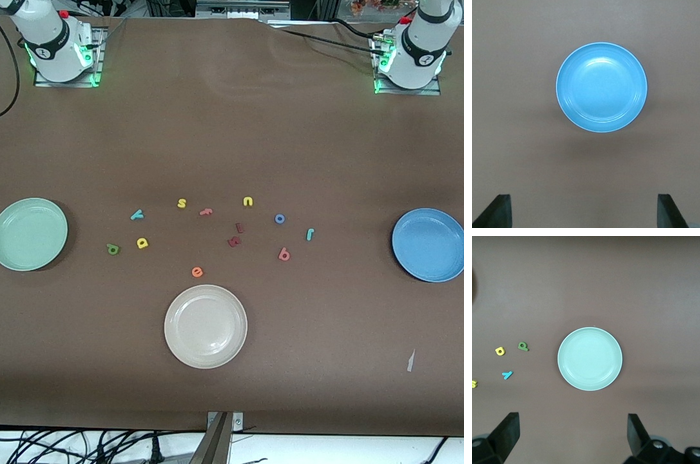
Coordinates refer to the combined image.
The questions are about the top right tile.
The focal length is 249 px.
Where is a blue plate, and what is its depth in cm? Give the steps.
Location: (602, 86)
Endpoints: (555, 87), (647, 87)
Span in the image = 647 - 555 = 92 px
Real span: about 19.8 cm
Depth = focal length * real span / span in the image = 249 * 19.8 / 92 = 53.6 cm
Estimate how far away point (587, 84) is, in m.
0.553
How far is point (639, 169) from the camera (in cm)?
60.0
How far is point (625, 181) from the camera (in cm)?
60.7
